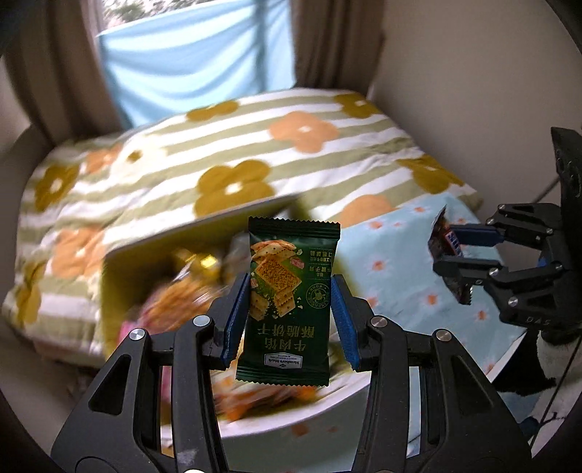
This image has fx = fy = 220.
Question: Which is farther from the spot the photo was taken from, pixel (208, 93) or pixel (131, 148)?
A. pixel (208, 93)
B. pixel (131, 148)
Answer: A

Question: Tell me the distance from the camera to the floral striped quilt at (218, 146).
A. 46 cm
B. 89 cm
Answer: B

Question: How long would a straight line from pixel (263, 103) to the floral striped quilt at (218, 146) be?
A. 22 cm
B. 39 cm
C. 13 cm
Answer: B

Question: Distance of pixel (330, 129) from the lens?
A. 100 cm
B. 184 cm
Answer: A

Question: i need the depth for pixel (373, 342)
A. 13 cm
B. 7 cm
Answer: B

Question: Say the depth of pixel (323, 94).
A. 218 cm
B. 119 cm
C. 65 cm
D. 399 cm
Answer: B

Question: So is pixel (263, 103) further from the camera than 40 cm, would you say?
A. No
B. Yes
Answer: B

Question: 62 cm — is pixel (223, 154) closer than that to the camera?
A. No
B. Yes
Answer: A

